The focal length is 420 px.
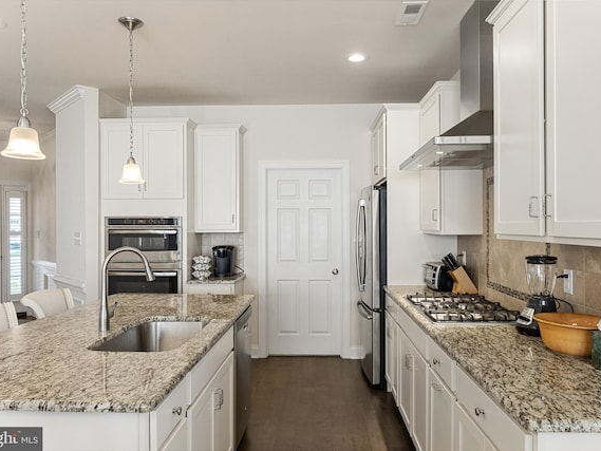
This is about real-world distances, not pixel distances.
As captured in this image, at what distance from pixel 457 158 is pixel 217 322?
5.64 ft

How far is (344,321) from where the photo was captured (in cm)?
465

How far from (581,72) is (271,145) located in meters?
3.60

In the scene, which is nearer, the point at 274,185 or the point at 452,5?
the point at 452,5

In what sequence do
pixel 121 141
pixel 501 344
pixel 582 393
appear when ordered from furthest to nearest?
pixel 121 141 → pixel 501 344 → pixel 582 393

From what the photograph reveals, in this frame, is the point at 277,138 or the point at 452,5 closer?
the point at 452,5

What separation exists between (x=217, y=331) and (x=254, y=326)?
8.95 ft

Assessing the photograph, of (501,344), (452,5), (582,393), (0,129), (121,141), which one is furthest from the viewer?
(0,129)

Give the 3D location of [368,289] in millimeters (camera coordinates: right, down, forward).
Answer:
(609, 579, 3793)

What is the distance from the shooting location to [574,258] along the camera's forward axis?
1916mm

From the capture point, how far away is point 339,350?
4697 millimetres

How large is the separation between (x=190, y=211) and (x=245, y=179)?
74cm

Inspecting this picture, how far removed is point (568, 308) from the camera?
196 cm

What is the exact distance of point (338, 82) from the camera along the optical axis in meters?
3.93

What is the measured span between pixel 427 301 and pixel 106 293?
1908mm

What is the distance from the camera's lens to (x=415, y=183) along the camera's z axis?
11.6ft

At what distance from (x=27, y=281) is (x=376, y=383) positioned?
607cm

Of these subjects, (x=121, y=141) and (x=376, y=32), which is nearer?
(x=376, y=32)

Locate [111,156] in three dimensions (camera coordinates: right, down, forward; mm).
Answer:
(-1859, -676, 4195)

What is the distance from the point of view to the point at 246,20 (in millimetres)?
2762

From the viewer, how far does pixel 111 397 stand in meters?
1.25

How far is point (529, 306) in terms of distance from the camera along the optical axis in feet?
6.33

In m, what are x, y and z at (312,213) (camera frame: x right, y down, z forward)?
(0.13, -0.13, 4.75)
